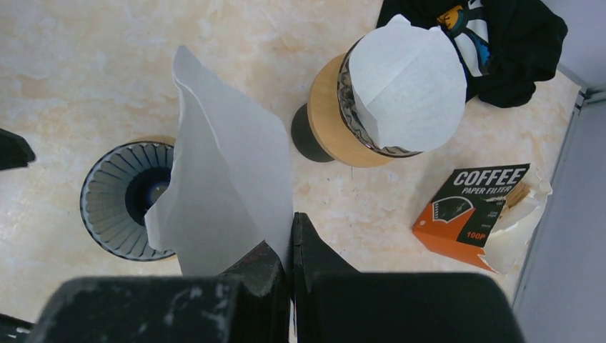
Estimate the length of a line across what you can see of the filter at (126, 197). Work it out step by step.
Real span ≈ 9.0 cm
Edges: (126, 144), (127, 259)
Span in the image = √((127 - 126)² + (259 - 144)²) = 115 px
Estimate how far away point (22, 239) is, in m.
0.350
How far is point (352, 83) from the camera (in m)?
0.231
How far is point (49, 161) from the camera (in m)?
0.360
